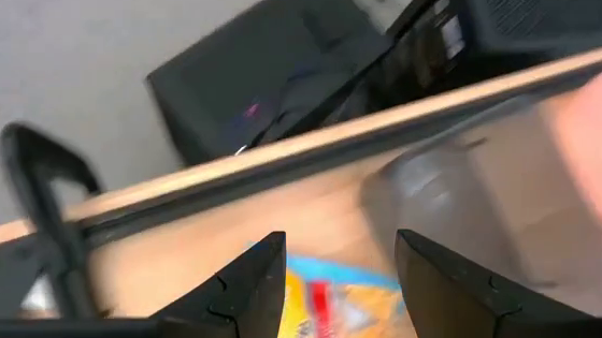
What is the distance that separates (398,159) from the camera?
0.302 meters

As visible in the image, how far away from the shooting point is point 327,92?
0.698 m

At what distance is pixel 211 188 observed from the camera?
25.0 centimetres

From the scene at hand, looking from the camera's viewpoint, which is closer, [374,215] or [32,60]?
[374,215]

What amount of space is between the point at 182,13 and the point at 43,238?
1108 mm

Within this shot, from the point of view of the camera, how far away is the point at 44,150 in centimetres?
23.3

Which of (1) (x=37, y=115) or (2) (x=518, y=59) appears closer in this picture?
(2) (x=518, y=59)

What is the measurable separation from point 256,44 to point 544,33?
605mm

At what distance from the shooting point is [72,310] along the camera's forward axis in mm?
217

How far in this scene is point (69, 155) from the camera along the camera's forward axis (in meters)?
0.256

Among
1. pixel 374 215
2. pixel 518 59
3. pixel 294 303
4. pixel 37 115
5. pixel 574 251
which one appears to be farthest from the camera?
pixel 37 115

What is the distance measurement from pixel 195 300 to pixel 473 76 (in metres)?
0.898

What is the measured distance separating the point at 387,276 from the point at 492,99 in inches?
7.37

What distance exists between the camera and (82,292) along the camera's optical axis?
0.728ft

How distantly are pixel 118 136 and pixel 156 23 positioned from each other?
1.273 feet

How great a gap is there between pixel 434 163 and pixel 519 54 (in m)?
0.577

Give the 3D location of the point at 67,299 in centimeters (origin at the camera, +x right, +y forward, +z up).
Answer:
(-14.8, 21.7, -8.3)

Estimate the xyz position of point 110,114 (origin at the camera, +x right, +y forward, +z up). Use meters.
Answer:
(-0.563, 1.036, 0.161)

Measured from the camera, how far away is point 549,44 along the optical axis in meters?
0.729

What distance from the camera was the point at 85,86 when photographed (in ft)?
3.410

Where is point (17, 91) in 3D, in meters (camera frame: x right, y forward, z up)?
(-0.806, 1.000, 0.220)

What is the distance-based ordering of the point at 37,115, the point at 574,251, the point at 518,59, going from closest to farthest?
the point at 574,251
the point at 518,59
the point at 37,115

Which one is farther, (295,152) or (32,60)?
(32,60)
